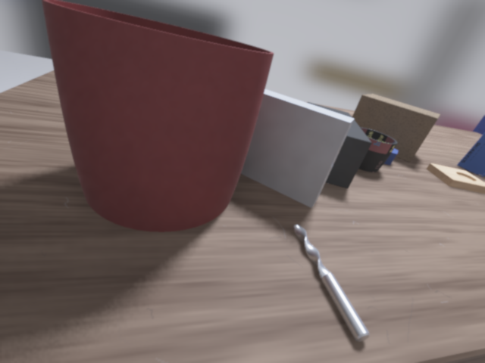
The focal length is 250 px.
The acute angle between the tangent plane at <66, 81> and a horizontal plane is 89 deg.
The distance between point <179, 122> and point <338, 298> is 13.3 centimeters.
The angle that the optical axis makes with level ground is 30 deg.
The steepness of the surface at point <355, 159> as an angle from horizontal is 90 deg.
